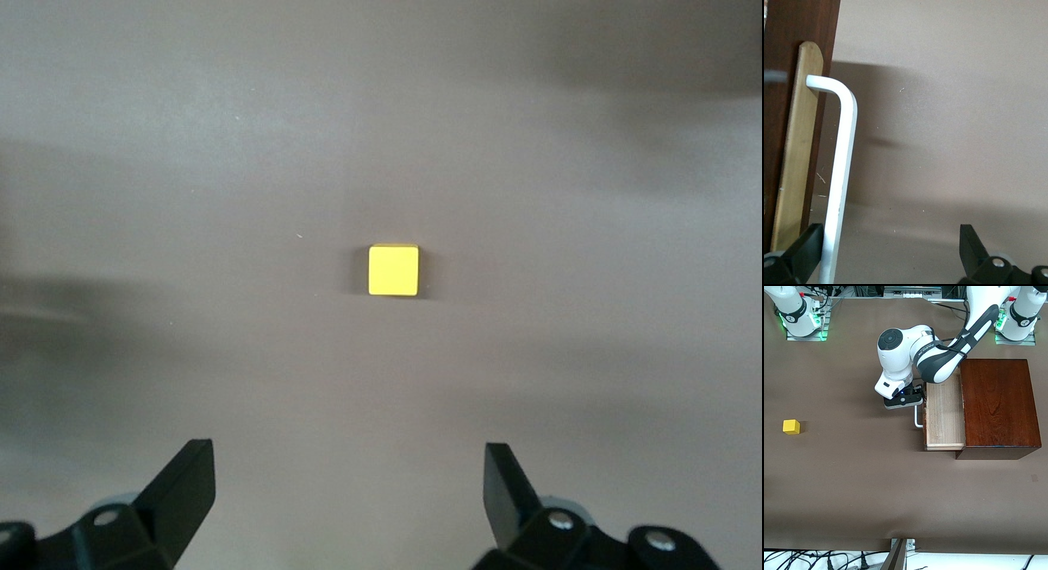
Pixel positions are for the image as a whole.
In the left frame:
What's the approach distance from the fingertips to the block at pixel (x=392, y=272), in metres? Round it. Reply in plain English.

Counting only the direction the gripper points, the block at pixel (x=392, y=272) is ahead of the jaw tips by 0.31 metres.

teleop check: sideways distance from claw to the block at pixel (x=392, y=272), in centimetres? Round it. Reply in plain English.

The side offset from the fingertips to the block at pixel (x=392, y=272) works out to 2 centimetres to the right.

